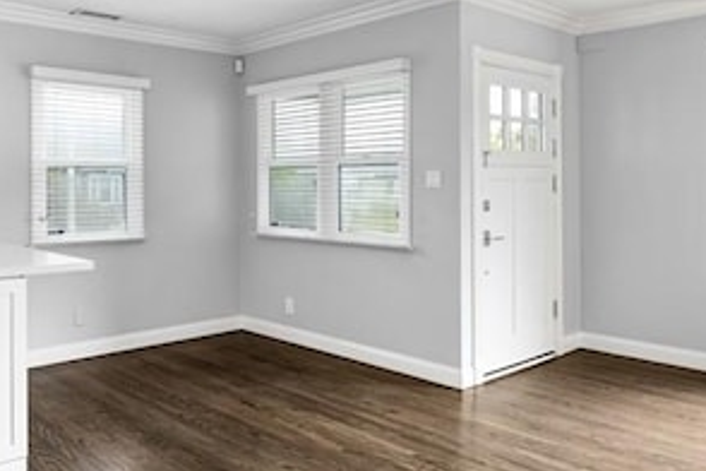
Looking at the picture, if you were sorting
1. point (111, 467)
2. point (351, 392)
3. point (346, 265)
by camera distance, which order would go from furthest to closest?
point (346, 265) → point (351, 392) → point (111, 467)

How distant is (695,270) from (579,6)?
2074mm

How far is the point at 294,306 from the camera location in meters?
5.97

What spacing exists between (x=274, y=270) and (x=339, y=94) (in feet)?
5.36

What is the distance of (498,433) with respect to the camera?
3.93m

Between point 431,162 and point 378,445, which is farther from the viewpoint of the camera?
point 431,162

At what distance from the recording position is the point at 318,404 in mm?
4407

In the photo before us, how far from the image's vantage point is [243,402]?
14.6 ft

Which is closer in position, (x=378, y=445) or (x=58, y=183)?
(x=378, y=445)

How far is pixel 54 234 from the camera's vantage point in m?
5.29

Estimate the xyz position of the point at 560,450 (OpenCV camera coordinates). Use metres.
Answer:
(1.06, 1.09, 3.70)

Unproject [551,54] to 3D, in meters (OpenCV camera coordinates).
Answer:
(1.50, -1.39, 5.46)

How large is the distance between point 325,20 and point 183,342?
288cm

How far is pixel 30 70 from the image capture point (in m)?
5.09

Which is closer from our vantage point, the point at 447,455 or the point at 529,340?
the point at 447,455

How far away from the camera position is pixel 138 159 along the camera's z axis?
573 cm

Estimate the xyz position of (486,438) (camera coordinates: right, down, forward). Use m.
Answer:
(0.71, 1.08, 3.85)

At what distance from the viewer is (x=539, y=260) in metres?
5.36

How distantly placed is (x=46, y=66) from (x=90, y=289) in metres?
1.70

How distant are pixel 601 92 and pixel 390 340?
2.55 meters

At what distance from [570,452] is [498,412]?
668 mm

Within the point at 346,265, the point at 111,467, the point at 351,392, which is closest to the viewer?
the point at 111,467

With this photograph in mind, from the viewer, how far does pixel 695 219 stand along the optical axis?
514cm
